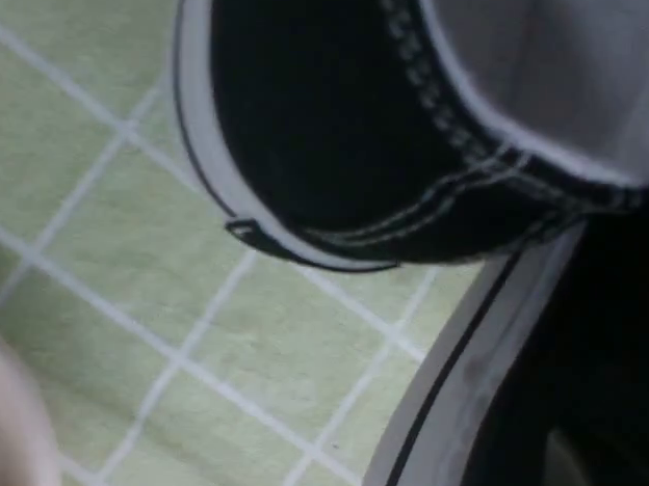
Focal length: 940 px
Query: Which is nearer in depth, pixel column 218, row 460 or pixel column 351, row 74? Tell me briefly.
Result: pixel column 351, row 74
Query: Where along the depth axis is pixel column 453, row 108, counting from the camera? Tell me briefly.
Result: It's about 0.117 meters away.
Query: How far off is pixel column 453, row 108 from pixel column 351, row 74? Tell me briefly.
Result: About 0.018 meters.
Query: Let me know the depth of pixel column 95, row 339. Tell me briefly.
Result: Pixel column 95, row 339 sits about 0.240 meters away.
Query: For my depth test, please say which of pixel column 35, row 458 and pixel column 433, row 232 is the farther object. Tell me briefly.
Result: Pixel column 35, row 458, I'd say.
Query: What's the camera's distance to pixel column 47, row 23? Tell me briefly.
Result: It's 0.236 meters away.
Query: Length of the straight line joining pixel column 35, row 458 and pixel column 433, row 232? Tell me briefly.
Result: Close to 0.126 meters.
Query: Calculate the distance from pixel column 47, row 23 to pixel column 95, row 339. Tell me briefly.
Result: The distance is about 0.082 meters.
